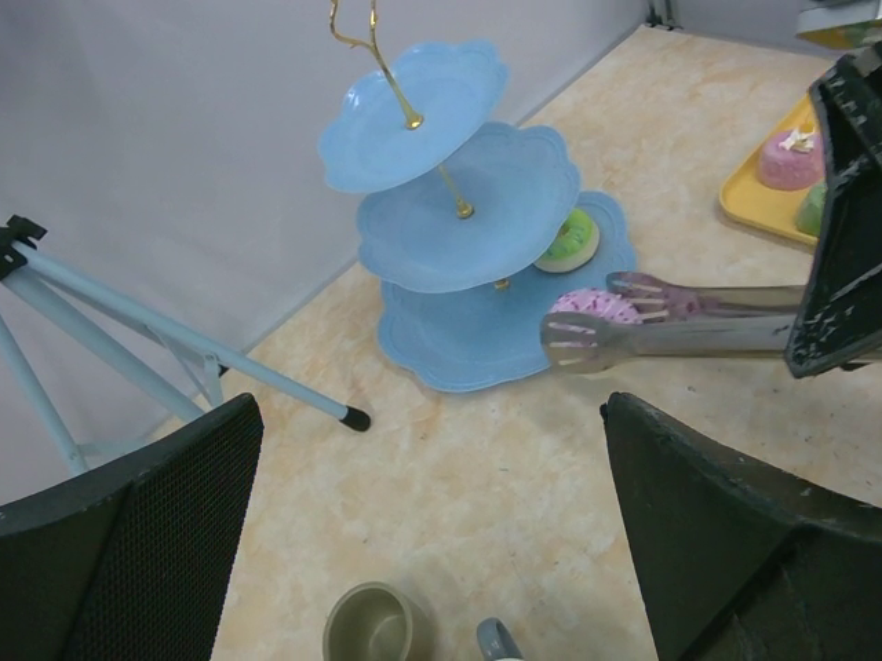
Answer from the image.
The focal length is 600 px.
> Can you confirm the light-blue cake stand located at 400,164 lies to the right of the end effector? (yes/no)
no
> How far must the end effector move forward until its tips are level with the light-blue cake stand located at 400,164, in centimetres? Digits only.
28.2
